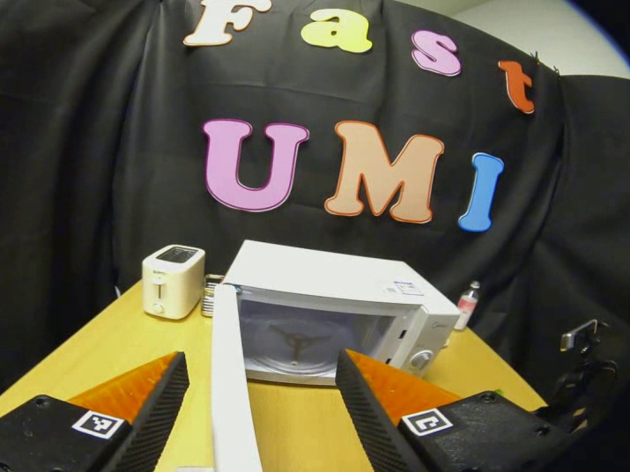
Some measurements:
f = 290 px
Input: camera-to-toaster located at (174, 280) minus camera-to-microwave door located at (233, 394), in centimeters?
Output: Around 37.5 cm deeper.
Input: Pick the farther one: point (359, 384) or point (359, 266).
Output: Point (359, 266) sits farther back.
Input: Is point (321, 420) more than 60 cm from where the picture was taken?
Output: no
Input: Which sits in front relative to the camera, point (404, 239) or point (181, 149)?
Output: Looks like point (181, 149).
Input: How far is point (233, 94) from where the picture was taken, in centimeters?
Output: The camera is 69.9 cm from point (233, 94).
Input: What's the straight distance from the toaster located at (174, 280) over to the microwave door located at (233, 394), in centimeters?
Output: roughly 45.2 cm
